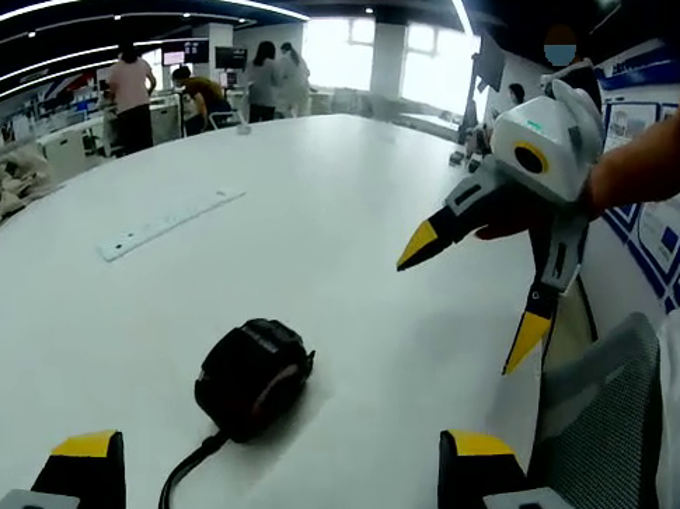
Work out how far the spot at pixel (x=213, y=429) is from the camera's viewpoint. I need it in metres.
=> Around 0.191 m
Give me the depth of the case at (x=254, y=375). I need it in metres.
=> Around 0.160 m
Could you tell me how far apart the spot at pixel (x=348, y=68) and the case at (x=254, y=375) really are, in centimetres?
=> Around 593.9 cm
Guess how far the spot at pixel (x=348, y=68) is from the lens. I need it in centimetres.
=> Around 485.8 cm
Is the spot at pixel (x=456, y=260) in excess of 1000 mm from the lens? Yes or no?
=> No
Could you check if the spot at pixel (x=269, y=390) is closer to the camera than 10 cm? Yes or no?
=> No
